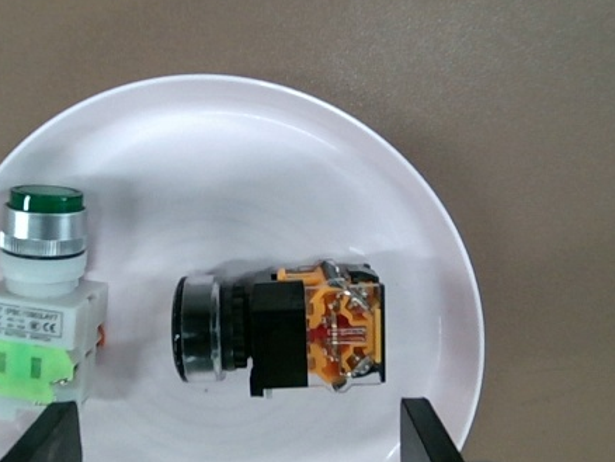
If the green switch seen at (x=34, y=301) were pushed sideways until it fit snugly against the orange switch seen at (x=281, y=330), which way would it travel in the photo, left or right?
Answer:
Right.
Measuring horizontal pixel position from the image's left edge, is the green switch seen at (x=34, y=301) farther from that edge than the orange switch seen at (x=281, y=330)?
Answer:
No.
